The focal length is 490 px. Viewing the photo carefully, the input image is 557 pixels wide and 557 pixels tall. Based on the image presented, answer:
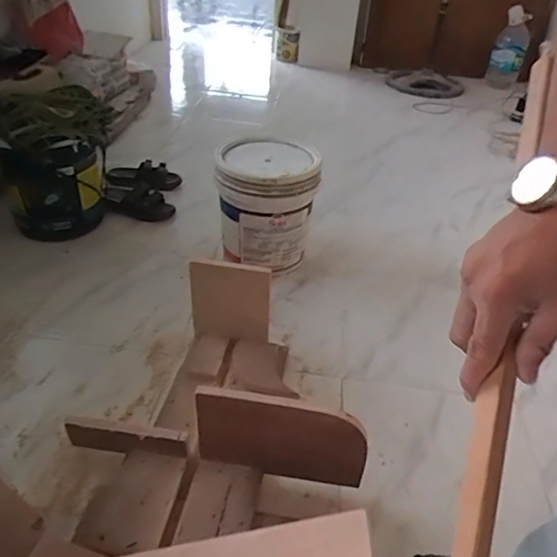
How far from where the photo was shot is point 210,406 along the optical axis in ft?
2.758

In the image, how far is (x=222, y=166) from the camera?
1.327 m

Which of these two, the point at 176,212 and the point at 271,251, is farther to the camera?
the point at 176,212

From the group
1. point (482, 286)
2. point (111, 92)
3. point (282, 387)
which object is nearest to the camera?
point (482, 286)

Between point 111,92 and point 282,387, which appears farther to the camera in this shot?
point 111,92

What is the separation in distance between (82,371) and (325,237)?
2.807 feet

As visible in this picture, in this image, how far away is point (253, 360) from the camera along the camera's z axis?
1166 mm

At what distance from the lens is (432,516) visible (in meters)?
0.919

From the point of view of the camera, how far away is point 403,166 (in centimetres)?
213.8

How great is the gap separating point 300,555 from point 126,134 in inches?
74.52

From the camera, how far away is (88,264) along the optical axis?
4.597ft

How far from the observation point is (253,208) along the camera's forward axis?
1.287 metres

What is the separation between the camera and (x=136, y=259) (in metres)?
1.452

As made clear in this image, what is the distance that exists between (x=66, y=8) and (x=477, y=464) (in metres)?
2.802

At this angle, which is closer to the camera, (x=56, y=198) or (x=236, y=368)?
(x=236, y=368)

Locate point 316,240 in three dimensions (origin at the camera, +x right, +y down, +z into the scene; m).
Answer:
(0.123, -0.123, 1.608)

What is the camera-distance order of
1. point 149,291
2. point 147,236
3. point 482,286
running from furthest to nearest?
point 147,236 > point 149,291 > point 482,286

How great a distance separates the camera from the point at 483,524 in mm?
323

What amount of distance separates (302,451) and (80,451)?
0.435 meters

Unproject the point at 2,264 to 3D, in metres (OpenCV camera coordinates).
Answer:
(-0.758, -0.037, 1.358)

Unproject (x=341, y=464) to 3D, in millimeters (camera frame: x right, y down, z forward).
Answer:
(114, 335, 893)

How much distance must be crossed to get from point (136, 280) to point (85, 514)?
0.654 meters

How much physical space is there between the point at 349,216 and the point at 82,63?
48.49 inches
